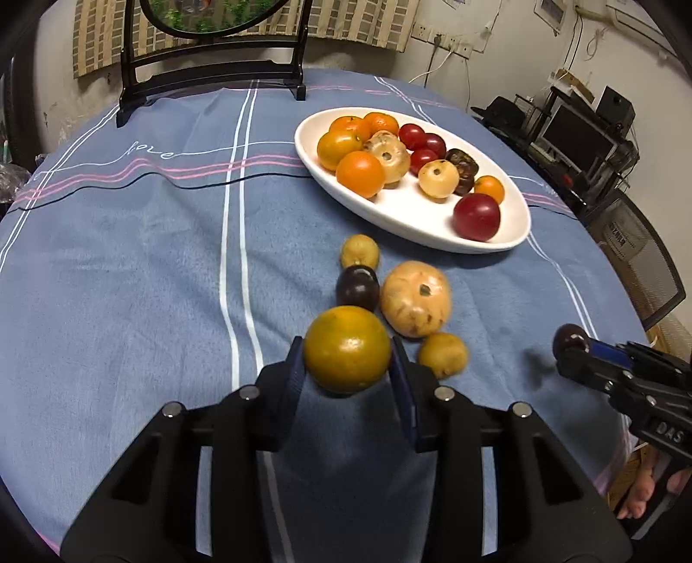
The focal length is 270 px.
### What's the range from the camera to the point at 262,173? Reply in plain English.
About 0.220 m from the camera.

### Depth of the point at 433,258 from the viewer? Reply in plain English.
0.196 m or so.

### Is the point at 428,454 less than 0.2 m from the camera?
Yes.

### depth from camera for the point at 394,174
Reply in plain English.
The depth is 0.221 m.

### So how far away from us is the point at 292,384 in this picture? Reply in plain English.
Looks like 0.089 m.

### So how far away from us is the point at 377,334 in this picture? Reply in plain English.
It's 0.108 m away.

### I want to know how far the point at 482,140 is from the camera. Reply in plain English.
The depth is 0.406 m.

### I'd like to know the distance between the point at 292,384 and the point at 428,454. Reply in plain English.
0.085 m or so.

